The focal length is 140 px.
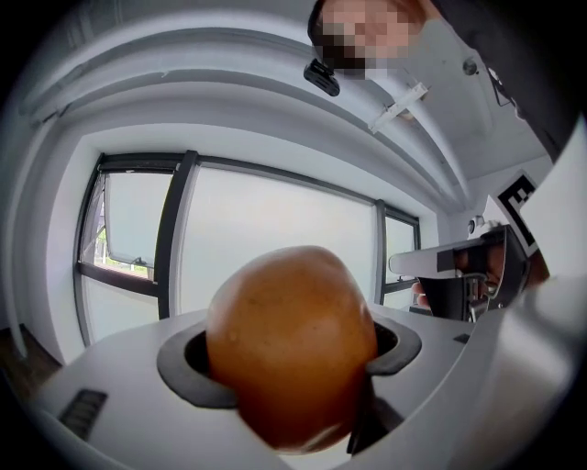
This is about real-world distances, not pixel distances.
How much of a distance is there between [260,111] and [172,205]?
72.5 cm

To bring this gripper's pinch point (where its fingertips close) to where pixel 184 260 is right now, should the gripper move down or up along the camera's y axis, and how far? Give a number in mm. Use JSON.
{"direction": "down", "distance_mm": 98}

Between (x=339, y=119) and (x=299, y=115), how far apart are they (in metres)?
0.255

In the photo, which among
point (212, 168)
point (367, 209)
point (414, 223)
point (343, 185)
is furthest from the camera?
point (414, 223)

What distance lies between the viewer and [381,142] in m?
0.807

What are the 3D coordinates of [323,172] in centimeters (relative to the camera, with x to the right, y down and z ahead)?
(21.1, -44.9, 91.8)

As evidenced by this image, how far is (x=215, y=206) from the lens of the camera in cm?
81.3

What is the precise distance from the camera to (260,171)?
0.883 m

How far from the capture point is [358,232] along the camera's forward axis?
1208 millimetres

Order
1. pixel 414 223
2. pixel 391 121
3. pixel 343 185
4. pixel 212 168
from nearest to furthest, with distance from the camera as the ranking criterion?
pixel 391 121 → pixel 212 168 → pixel 343 185 → pixel 414 223

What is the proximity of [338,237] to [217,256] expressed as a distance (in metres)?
0.917

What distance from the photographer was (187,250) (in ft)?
2.383

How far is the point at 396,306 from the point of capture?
4.155ft

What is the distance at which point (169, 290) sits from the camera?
22.91 inches

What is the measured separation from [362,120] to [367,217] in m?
0.868

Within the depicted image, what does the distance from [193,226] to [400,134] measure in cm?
145.0

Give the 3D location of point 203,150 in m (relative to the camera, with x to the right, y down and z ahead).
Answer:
(-0.563, -0.534, 0.694)

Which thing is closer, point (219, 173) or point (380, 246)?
point (219, 173)

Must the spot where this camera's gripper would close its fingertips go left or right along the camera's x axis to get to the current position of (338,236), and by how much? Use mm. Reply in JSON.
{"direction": "right", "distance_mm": 372}

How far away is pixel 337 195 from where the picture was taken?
1.144 meters

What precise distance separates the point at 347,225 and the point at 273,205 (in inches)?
25.87

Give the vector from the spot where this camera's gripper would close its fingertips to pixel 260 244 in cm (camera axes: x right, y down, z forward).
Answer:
(-22.2, 0.7, 78.5)

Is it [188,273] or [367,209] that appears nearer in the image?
[188,273]

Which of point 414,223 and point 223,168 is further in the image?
point 414,223

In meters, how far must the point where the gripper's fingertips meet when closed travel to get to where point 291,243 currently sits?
0.861

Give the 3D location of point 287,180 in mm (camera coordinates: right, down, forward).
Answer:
(-43, -408, 982)

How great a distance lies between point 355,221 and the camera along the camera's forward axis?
1209 mm
